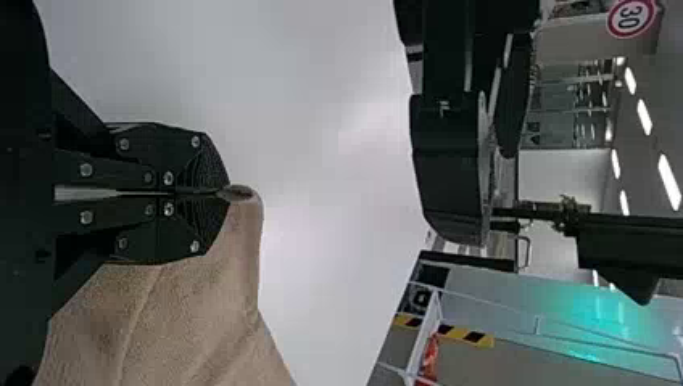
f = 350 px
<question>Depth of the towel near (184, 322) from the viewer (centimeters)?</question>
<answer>24.2 cm</answer>
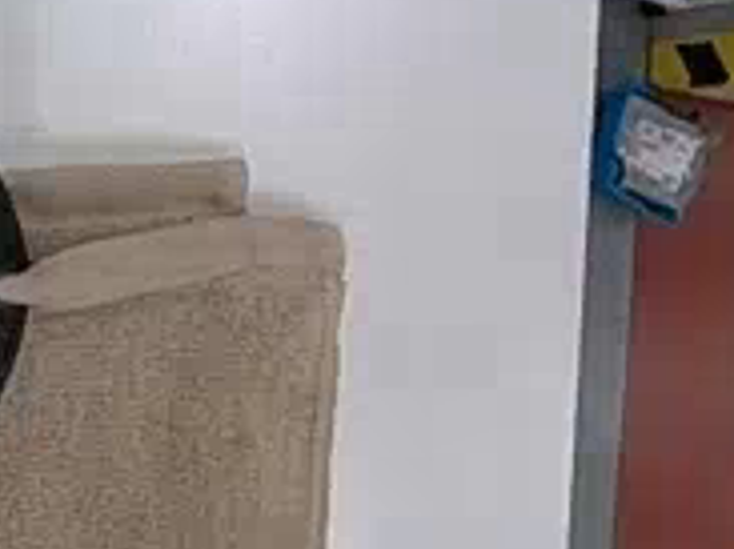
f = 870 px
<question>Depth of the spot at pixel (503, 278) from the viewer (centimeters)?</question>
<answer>36.0 cm</answer>
